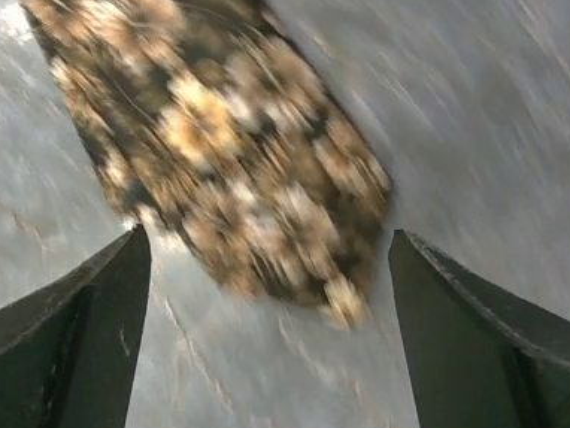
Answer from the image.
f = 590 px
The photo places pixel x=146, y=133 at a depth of 0.211m.
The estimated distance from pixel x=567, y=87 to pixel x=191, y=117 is 0.133m.
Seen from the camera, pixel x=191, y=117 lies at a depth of 0.209m.
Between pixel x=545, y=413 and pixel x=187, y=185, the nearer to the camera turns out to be pixel x=545, y=413.
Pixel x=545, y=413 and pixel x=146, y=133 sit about 0.171m from each other.
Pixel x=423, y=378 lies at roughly 0.123m from the camera.
